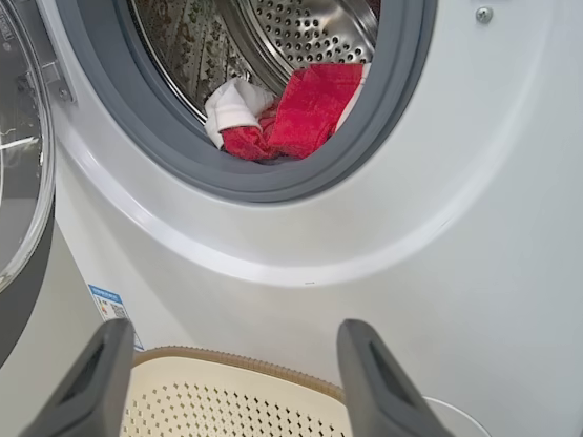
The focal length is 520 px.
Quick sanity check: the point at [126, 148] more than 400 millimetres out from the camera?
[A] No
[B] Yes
[B] Yes

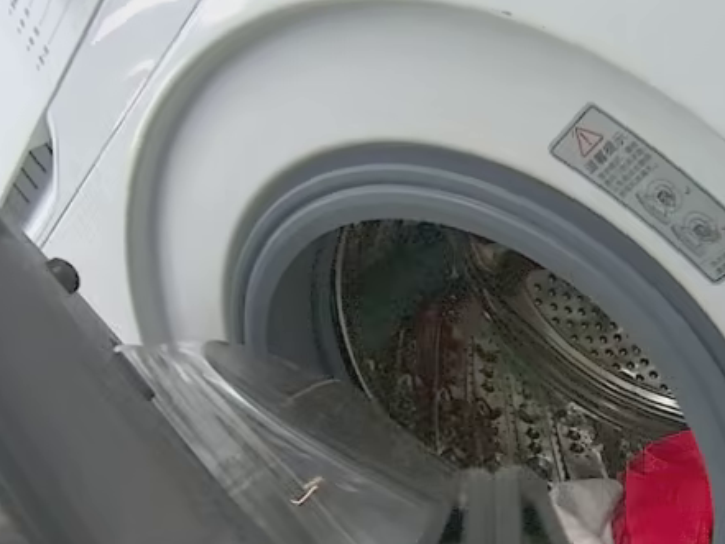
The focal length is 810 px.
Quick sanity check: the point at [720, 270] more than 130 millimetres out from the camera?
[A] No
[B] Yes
[B] Yes

